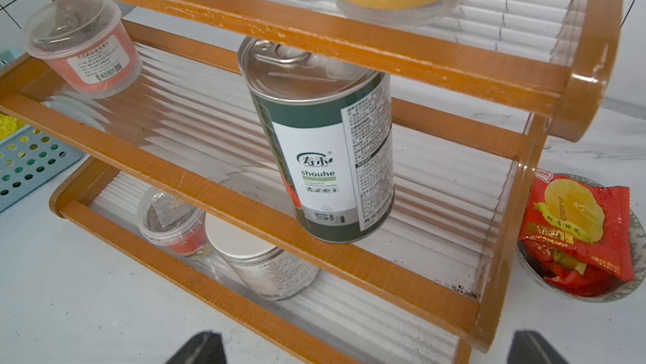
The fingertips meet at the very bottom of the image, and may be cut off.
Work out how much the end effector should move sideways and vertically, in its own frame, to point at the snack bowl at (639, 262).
24.0 cm to the right and 15.0 cm down
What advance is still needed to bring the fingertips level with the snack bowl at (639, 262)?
18.9 cm
